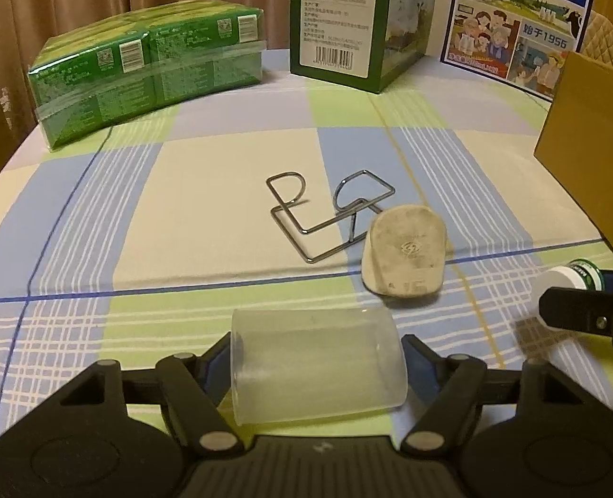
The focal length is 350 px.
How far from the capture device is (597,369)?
0.510 ft

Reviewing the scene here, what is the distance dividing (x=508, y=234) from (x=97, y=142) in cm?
39.1

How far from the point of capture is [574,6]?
1.060 ft

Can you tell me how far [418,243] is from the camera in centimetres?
18.4

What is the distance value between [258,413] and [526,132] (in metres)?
0.430

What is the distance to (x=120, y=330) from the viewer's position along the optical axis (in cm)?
17.6

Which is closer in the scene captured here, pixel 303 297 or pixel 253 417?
pixel 253 417

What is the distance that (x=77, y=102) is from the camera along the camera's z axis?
286mm

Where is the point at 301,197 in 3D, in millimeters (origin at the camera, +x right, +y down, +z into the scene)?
(-4, -37, 254)

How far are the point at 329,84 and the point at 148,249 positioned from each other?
0.309 m

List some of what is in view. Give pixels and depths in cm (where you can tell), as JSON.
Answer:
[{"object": "plastic cup", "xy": [315, 365], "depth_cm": 13.5}, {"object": "wire puzzle", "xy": [327, 218]}, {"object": "plug", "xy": [403, 256], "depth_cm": 18.3}]

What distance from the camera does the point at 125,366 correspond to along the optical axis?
16.2 centimetres

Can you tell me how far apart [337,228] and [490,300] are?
0.362 ft

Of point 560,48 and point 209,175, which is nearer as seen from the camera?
point 209,175

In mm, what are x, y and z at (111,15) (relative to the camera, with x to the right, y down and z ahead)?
(-763, -898, 985)

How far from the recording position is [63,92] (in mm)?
269

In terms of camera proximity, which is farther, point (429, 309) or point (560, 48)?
point (560, 48)

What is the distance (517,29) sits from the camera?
0.409m
